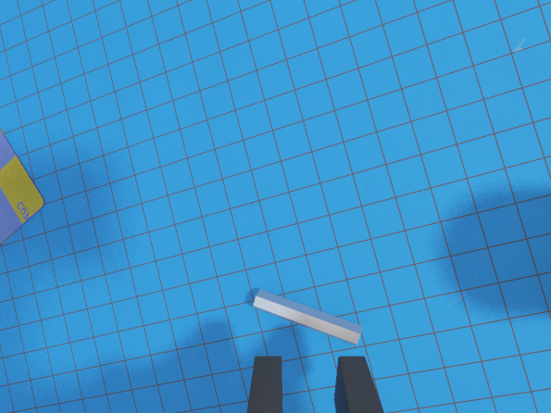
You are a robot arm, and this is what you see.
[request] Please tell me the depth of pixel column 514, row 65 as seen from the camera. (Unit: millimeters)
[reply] Its depth is about 122 millimeters.
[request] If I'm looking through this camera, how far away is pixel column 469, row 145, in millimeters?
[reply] It's 125 millimeters away.
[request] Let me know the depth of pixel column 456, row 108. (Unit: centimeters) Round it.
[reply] Somewhere near 13 centimeters.
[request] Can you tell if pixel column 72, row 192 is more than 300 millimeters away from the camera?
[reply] No.
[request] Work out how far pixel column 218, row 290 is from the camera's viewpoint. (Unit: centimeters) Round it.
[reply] About 15 centimeters from the camera.
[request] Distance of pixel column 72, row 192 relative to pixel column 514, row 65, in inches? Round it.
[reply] Straight line: 7 inches.
